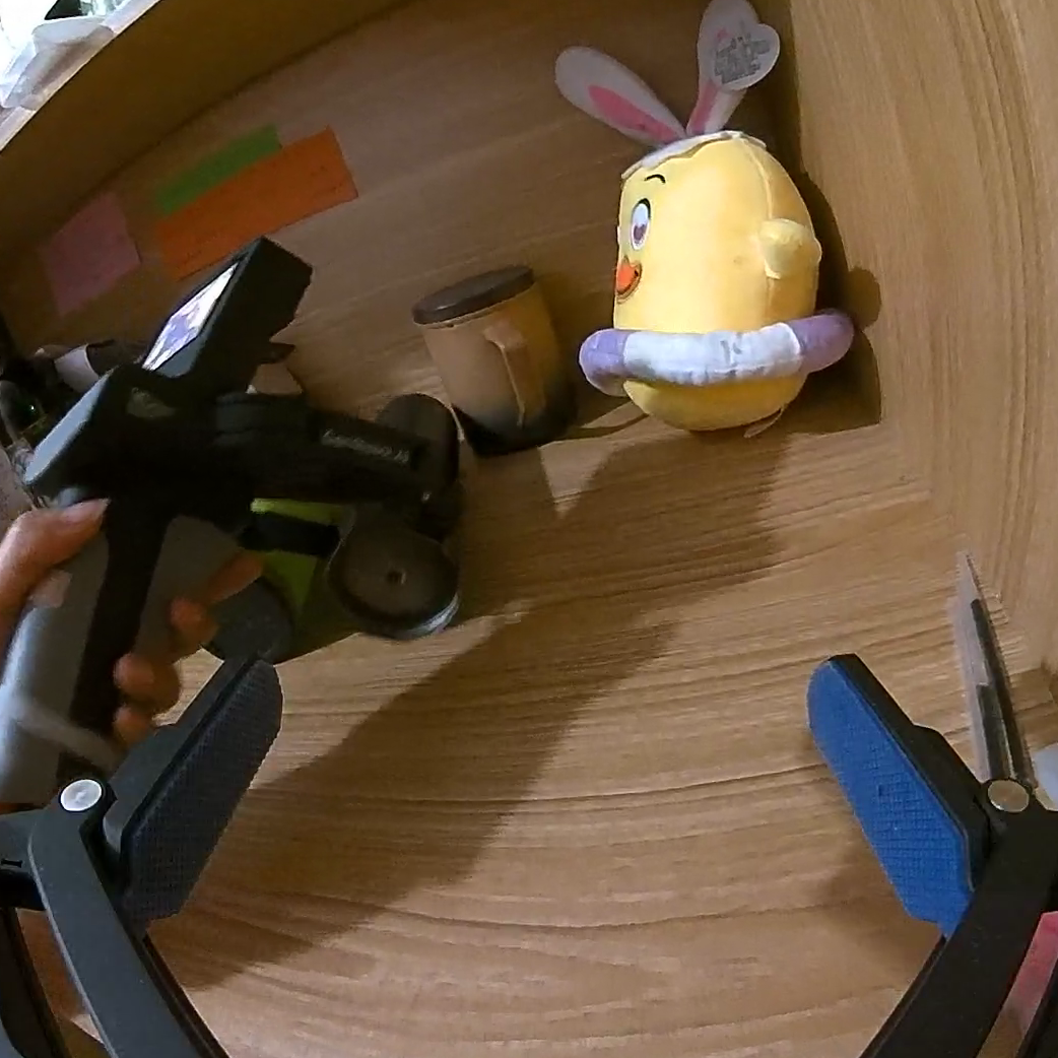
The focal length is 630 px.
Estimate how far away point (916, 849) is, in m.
0.065
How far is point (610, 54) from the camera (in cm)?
37.1
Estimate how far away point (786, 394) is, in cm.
33.3
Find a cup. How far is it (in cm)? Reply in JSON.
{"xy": [488, 332], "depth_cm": 39.7}
